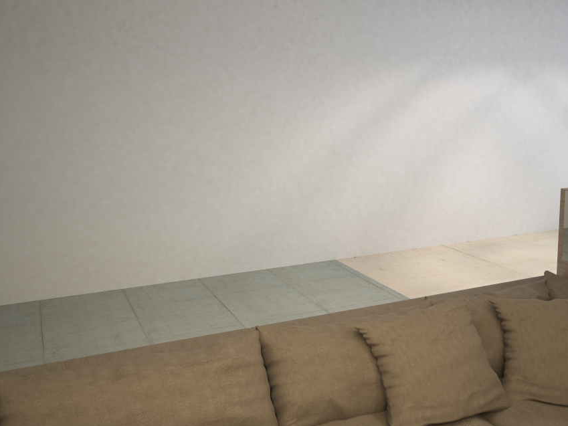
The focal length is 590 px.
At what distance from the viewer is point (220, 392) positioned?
70.3 inches

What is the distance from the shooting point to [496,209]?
587 cm

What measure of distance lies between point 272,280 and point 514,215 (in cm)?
279

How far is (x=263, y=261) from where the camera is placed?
4961mm

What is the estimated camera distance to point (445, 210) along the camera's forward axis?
5625 mm

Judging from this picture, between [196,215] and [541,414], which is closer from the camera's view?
[541,414]

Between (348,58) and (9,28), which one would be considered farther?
(348,58)

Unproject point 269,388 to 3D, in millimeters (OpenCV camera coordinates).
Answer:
(-44, 557, 1920)

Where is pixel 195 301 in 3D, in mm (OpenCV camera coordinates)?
(-627, 624, 4224)

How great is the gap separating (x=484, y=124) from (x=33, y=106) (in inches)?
157

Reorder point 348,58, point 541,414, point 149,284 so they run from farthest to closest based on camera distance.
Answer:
1. point 348,58
2. point 149,284
3. point 541,414

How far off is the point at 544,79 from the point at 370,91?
2.03 metres

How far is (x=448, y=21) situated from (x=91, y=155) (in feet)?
10.9

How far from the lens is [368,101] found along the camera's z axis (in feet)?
16.7

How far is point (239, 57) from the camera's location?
180 inches

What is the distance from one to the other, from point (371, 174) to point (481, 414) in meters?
3.34

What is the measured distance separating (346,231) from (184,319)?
1.86 metres

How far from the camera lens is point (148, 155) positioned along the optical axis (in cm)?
443

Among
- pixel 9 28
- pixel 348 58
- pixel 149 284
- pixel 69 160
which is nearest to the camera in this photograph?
pixel 9 28

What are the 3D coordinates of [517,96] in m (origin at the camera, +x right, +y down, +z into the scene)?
(2.30, -1.14, 5.74)

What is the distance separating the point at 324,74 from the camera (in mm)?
4876

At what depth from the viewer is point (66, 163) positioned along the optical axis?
4.21 m

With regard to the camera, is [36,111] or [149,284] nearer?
[36,111]
